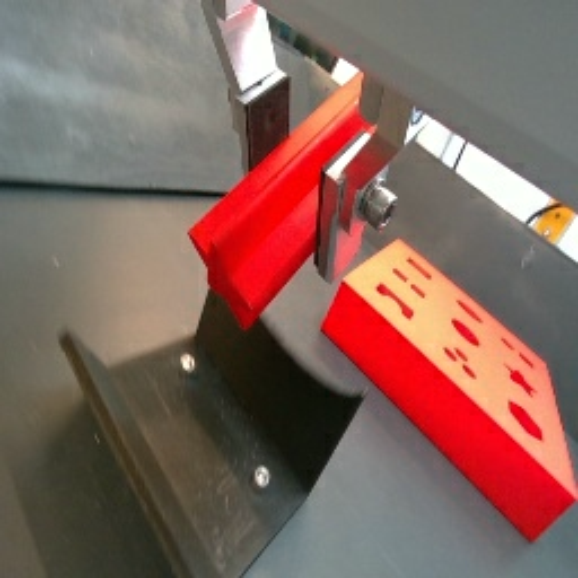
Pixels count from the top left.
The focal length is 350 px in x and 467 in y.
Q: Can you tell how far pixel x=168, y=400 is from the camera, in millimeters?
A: 217 mm
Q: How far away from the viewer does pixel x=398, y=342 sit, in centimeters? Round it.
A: 33 cm
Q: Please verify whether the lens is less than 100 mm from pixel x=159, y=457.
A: no
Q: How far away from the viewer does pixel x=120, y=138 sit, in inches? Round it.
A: 14 in
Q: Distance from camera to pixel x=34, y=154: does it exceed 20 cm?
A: yes
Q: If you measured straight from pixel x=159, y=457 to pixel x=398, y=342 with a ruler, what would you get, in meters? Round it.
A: 0.22 m
